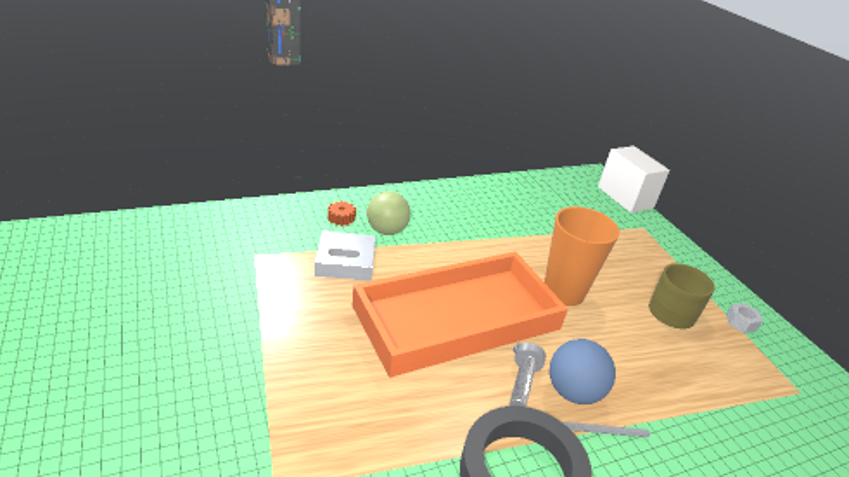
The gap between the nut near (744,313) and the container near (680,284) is 3.9 centimeters.
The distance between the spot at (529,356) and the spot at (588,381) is 6.9 centimeters.
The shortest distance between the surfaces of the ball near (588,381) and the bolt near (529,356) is 0.7 centimeters.
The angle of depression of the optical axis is 36°.
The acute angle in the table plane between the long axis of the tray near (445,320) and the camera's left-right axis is 25°.
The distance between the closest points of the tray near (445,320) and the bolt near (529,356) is 2.0 centimeters.
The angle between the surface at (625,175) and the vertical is 0°.
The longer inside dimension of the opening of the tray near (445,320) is 19.5 centimeters.
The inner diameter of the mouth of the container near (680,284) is 5.3 centimeters.
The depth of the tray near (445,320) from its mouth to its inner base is 2.4 centimeters.
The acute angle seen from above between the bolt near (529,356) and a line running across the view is 71°.
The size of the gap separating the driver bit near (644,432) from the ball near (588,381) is 1.8 centimeters.
